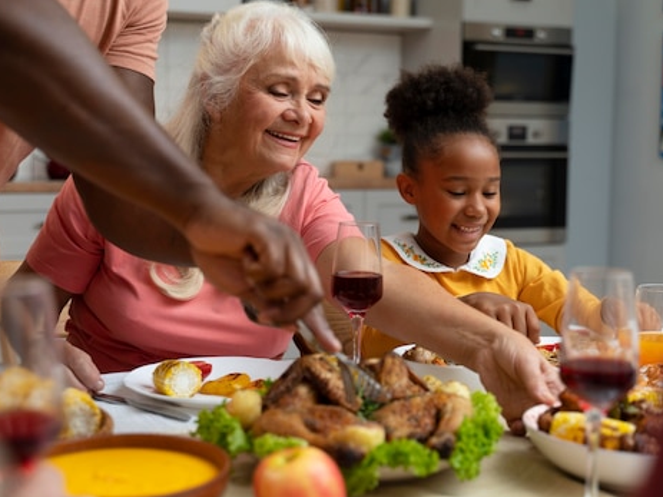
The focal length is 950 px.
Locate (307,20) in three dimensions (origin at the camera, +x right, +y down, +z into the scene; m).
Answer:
(-0.05, -0.51, 2.12)

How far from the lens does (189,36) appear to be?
14.8 feet

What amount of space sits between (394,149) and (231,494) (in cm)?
392

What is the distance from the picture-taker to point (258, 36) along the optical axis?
2.08m

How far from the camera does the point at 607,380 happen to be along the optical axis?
95cm

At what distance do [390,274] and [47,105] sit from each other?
75 cm

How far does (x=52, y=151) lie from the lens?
101 cm

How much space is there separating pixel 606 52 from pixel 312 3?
5.47 feet

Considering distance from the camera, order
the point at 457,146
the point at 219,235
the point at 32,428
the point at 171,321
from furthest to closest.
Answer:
the point at 457,146, the point at 171,321, the point at 219,235, the point at 32,428

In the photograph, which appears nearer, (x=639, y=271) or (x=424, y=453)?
(x=424, y=453)

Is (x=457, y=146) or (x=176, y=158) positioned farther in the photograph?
(x=457, y=146)

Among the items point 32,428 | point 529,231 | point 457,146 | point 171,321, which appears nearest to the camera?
point 32,428

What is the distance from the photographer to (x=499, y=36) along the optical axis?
4.57 m

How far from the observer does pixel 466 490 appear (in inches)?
42.5

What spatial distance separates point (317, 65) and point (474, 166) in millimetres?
464

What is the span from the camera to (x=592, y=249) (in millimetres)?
5231

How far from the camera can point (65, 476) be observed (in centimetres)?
93

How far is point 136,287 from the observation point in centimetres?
194

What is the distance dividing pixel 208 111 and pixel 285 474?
137cm

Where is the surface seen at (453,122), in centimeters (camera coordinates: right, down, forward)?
(30, -31, 234)

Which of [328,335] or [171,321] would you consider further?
[171,321]

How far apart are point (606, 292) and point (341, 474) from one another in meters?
0.34

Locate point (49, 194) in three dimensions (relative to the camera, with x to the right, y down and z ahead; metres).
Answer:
(-1.13, -0.22, 3.81)
